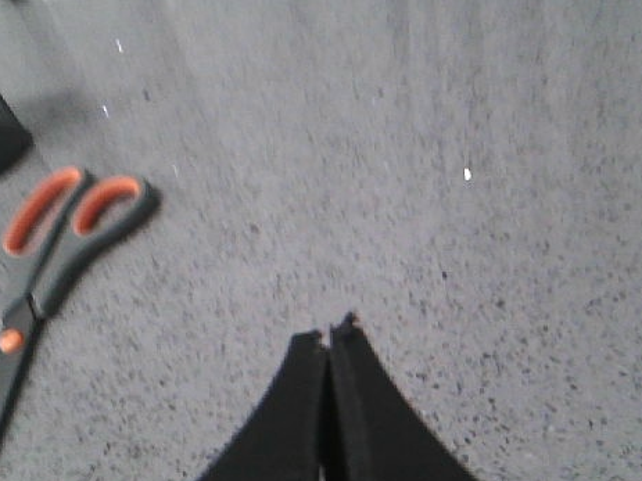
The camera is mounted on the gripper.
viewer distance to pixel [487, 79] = 38 centimeters
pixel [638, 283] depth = 26 centimeters
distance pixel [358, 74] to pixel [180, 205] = 14 centimeters
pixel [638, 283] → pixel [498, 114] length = 13 centimeters
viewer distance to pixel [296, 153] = 38 centimeters
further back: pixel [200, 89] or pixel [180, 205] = pixel [200, 89]
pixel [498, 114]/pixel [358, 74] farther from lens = pixel [358, 74]
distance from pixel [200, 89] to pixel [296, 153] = 12 centimeters
